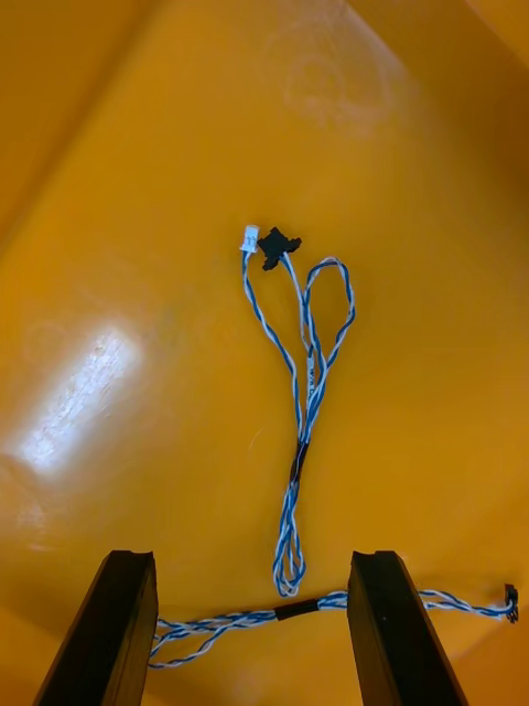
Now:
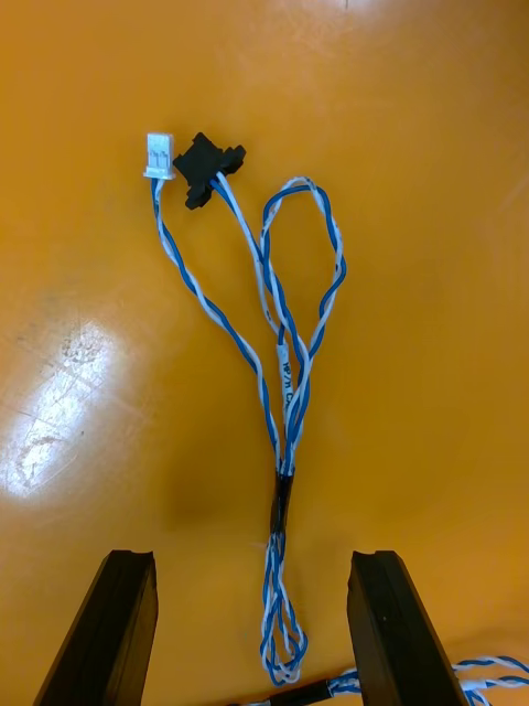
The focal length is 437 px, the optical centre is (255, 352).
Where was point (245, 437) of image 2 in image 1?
[280, 415]
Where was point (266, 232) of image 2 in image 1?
[308, 288]
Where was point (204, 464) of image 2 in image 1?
[251, 431]
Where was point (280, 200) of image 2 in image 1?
[319, 269]
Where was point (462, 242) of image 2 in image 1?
[429, 304]
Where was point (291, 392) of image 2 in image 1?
[313, 388]
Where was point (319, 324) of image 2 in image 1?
[335, 347]
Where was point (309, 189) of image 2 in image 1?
[337, 264]
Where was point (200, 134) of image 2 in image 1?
[275, 227]
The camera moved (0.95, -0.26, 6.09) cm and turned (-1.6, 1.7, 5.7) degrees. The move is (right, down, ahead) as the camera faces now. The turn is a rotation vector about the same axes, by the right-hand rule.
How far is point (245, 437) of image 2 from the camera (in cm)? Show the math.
In image 1: (280, 415)
Lens distortion: small
Corrected for the turn = (280, 415) rotated by (1.6, -1.7, -5.7) degrees = (272, 400)
Parallax in y = 400 - 437 = -37 px
Pixels from centre = 400 - 352 = 48 px
Depth = (focal length * move down - pixels from centre * move ahead) / parallax = (437 * (-0.26) - 48 * 6.09) / (-37) = (-113.62 - 292.32) / (-37) = -405.94 / (-37) = 11.0 cm
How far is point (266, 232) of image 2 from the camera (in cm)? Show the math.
In image 1: (308, 288)
Lens distortion: small
Corrected for the turn = (308, 288) rotated by (1.6, -1.7, -5.7) degrees = (288, 271)
Parallax in y = 271 - 232 = 39 px
Pixels from centre = 271 - 352 = -81 px
Depth = (focal length * move down - pixels from centre * move ahead) / parallax = (437 * (-0.26) - (-81) * 6.09) / 39 = (-113.62 - (-493.29)) / 39 = 379.67 / 39 = 9.7 cm
